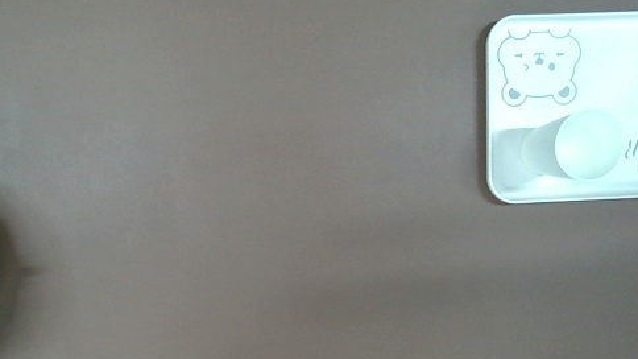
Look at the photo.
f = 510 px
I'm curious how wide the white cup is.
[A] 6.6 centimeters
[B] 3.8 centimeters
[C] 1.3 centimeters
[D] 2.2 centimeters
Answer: [A] 6.6 centimeters
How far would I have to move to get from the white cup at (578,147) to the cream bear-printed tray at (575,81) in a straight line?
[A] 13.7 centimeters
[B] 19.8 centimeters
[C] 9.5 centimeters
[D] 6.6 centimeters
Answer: [A] 13.7 centimeters
